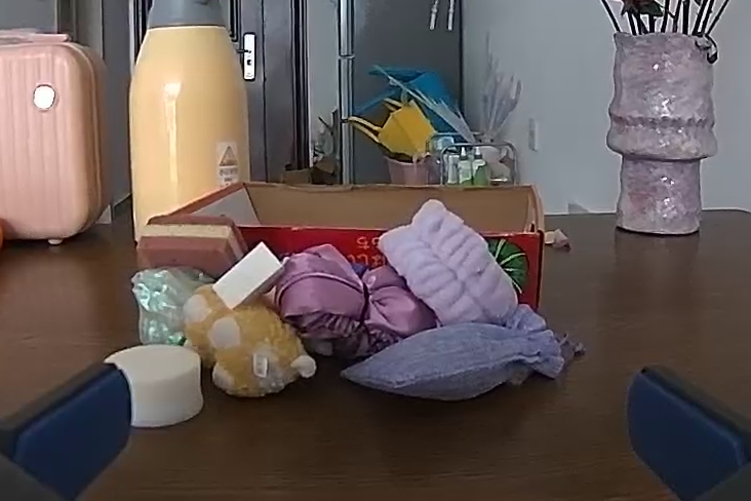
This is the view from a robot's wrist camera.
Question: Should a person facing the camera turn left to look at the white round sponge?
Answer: no

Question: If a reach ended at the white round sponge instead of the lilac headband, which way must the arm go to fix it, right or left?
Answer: right

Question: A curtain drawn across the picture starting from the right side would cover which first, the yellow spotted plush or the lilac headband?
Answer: the lilac headband

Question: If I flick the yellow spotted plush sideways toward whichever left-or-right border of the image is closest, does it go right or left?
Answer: left

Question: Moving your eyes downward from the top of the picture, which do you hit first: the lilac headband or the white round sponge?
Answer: the lilac headband

